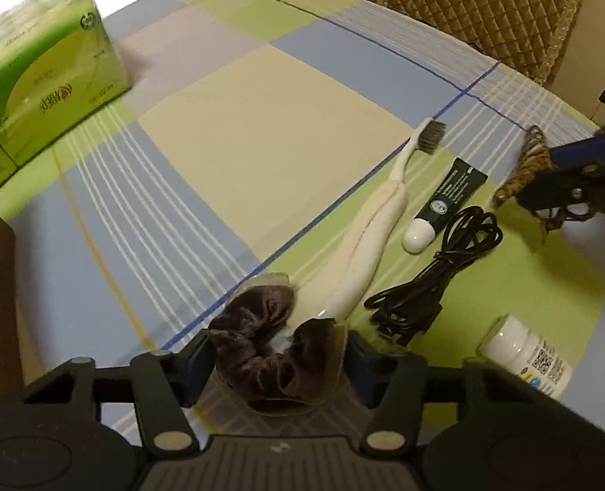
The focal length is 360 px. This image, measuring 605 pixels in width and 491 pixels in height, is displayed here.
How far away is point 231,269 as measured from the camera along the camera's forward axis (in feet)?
0.65

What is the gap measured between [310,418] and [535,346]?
0.11 metres

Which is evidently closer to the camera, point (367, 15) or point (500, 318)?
point (500, 318)

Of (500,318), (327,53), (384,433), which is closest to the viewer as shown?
(384,433)

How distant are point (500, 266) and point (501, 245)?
14mm

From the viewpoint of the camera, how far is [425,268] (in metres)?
0.18

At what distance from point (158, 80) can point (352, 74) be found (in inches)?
6.85

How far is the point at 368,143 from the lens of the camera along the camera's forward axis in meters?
0.24

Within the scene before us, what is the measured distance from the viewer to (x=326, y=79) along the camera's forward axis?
0.28 meters

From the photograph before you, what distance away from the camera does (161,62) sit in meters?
0.30

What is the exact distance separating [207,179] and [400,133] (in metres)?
0.14

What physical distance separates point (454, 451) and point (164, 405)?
0.06 metres

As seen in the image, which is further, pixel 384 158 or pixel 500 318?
pixel 384 158

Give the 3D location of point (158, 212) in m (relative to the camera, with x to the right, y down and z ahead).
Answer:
(-0.092, -0.021, 0.218)

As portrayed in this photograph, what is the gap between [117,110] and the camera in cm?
27.1

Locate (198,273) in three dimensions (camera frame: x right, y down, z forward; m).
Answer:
(-0.058, 0.016, 0.198)

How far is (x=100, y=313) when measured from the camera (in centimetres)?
18.6

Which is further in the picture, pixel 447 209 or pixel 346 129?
pixel 346 129

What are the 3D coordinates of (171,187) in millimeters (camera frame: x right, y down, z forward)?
(-86, -39, 228)

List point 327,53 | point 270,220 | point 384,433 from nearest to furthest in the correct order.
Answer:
point 384,433
point 270,220
point 327,53

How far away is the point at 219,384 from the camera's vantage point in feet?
0.55

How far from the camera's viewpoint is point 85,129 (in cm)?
26.3

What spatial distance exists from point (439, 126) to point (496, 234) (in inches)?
3.63
